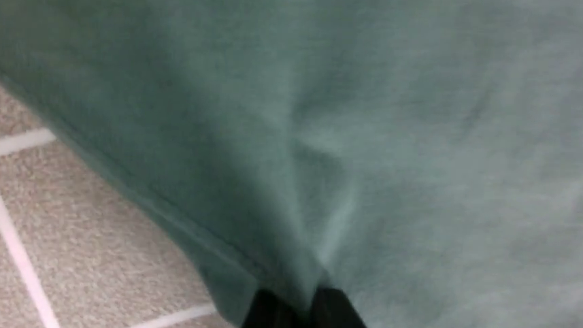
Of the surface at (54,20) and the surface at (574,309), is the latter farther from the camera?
yes

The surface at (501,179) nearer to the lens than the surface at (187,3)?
no

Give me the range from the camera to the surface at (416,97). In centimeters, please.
approximately 12.5 cm

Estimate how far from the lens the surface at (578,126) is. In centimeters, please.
approximately 13.7 cm

